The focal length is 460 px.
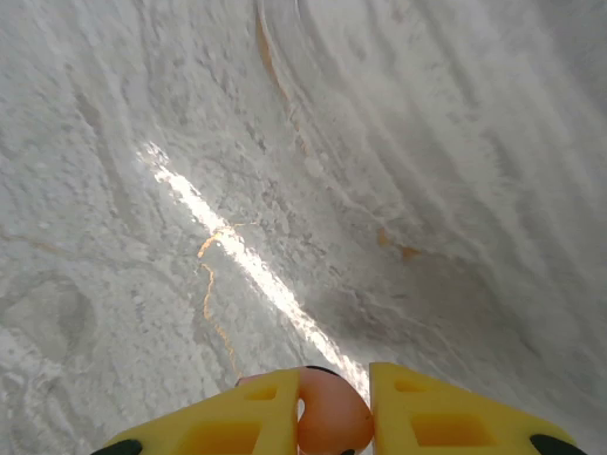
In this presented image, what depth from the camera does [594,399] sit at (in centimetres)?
10.8

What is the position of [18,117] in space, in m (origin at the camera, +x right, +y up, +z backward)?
(-0.087, 0.033, -0.142)

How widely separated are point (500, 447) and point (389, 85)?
0.268ft

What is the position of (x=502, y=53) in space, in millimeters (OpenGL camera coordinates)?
(46, 40, -102)

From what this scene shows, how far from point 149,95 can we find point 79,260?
56 mm

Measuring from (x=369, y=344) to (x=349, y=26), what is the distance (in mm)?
82

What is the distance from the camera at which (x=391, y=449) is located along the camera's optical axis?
0.062 meters

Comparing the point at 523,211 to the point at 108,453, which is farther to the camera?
the point at 523,211

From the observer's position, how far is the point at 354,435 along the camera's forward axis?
0.271ft

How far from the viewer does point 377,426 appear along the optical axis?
71mm

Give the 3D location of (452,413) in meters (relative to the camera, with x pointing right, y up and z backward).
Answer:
(0.023, -0.029, -0.070)

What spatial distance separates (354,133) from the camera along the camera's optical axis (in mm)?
115

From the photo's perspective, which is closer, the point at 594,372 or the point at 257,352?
the point at 594,372

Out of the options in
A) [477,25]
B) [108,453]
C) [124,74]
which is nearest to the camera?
[108,453]

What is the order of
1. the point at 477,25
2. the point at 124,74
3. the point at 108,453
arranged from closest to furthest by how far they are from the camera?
the point at 108,453 < the point at 477,25 < the point at 124,74

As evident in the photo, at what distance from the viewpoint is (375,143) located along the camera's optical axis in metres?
0.113

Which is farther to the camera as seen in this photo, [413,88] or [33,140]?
[33,140]

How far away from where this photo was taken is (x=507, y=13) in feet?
0.328

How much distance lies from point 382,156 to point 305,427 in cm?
6.5

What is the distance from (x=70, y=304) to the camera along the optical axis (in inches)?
5.83

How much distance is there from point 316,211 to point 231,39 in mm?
50

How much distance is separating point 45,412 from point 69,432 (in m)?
0.011

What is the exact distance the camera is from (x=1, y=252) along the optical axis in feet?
0.501
